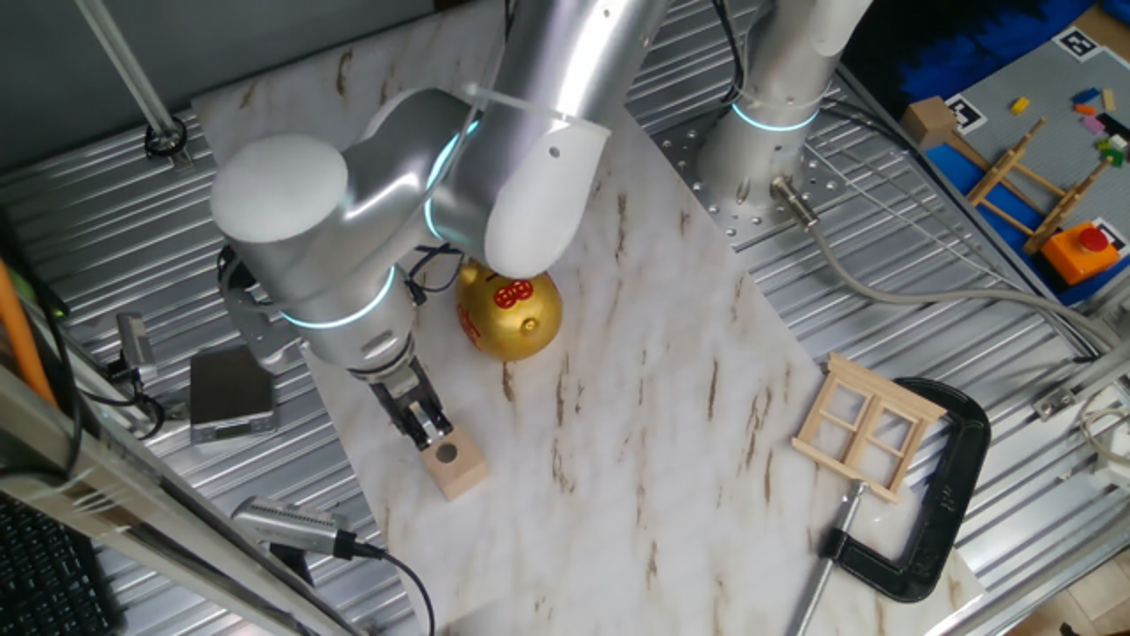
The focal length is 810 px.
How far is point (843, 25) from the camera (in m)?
0.92
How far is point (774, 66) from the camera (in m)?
0.99
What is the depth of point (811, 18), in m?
0.91
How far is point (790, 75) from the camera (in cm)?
99.2
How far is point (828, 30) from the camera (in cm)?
91.8
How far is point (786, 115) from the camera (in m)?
1.05
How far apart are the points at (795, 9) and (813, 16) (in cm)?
2.3
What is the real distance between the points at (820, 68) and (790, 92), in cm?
4.7
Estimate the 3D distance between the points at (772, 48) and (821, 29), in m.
0.07
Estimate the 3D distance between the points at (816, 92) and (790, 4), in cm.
14.9
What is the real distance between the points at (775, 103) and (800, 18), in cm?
13.4
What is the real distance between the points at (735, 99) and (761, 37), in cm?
11.0
